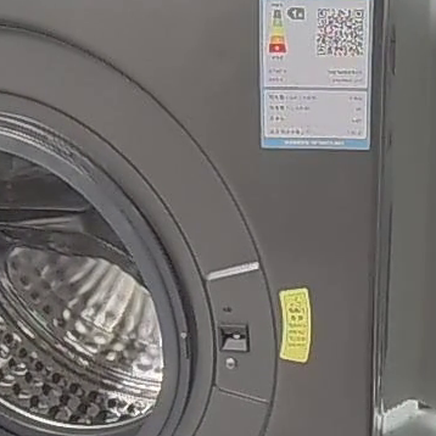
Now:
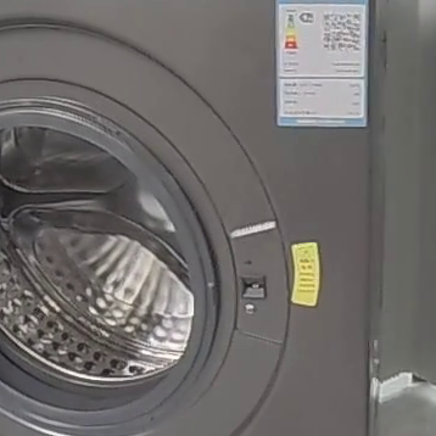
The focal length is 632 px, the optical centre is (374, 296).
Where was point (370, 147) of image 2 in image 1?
[374, 168]
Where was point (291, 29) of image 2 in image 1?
[278, 29]
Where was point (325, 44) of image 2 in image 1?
[320, 47]
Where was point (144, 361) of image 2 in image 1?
[125, 393]
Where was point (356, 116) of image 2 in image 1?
[356, 135]
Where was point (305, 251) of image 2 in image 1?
[293, 298]
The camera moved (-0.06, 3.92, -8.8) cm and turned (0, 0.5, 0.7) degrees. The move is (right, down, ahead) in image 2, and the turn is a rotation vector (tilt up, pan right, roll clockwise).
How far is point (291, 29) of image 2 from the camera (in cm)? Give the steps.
In image 1: (278, 29)
Lens distortion: too large to triangulate
Depth ≈ 44.4 cm
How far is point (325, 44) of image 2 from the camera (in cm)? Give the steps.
In image 1: (320, 47)
Lens distortion: too large to triangulate
Depth ≈ 44.8 cm
